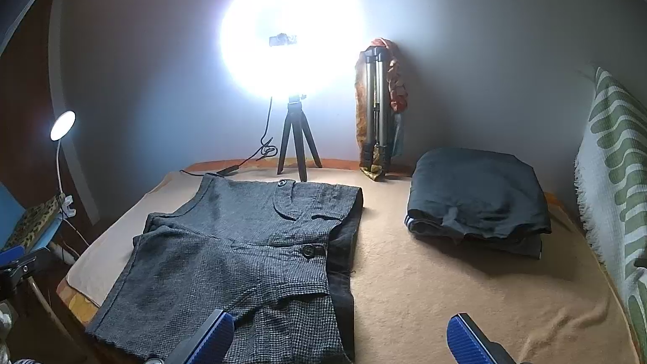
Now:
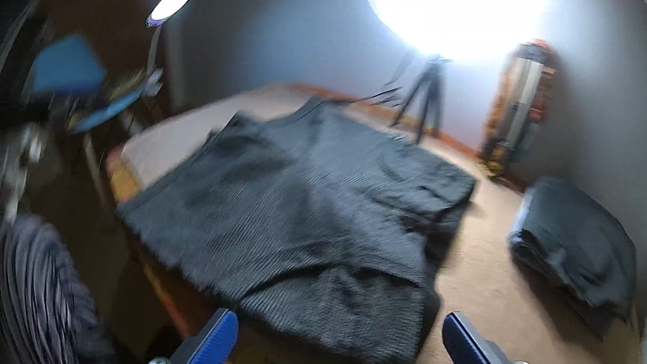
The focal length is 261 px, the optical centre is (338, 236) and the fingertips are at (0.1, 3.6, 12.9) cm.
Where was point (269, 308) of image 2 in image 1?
[227, 356]
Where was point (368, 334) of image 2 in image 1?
[302, 343]
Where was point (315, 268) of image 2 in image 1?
[249, 314]
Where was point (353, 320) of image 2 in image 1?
[287, 338]
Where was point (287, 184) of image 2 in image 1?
[206, 261]
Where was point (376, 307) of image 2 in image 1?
[300, 323]
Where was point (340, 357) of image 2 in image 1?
out of view
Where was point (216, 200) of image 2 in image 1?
[159, 294]
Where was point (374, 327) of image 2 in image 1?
[304, 337]
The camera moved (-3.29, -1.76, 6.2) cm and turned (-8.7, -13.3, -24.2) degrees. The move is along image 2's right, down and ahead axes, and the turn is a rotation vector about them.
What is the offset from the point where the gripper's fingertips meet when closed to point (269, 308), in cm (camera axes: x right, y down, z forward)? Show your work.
In image 1: (227, 356)
Lens distortion: too large to triangulate
Estimated depth ≈ 19.4 cm
Right of the camera ≈ -5.4 cm
Down from the camera ≈ 5.7 cm
From the fingertips = (right, down, depth) - fingertips = (-5.4, 5.7, 19.4) - (0.1, 3.6, 12.9) = (-5.5, 2.1, 6.5) cm
Between the fingers? no
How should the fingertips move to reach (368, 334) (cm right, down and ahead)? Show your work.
In image 1: (302, 343)
Lens distortion: small
Without the rotation = (302, 343) rotated by (8.7, 13.3, 24.2) degrees = (331, 288)
Disparity in y = 288 - 334 = -46 px
Pixels from centre = 288 - 236 = 52 px
Depth = (focal length × move down - pixels from centre × move ahead) / disparity = (261 × (-1.76) - 52 × 6.2) / (-46) = (-459.36 - 322.4) / (-46) = -781.76 / (-46) = 17.0 cm
Right of the camera ≈ 2.1 cm
Down from the camera ≈ 6.8 cm
From the fingertips = (right, down, depth) - fingertips = (2.1, 6.8, 17.0) - (0.1, 3.6, 12.9) = (2.0, 3.2, 4.1) cm
Between the fingers? no
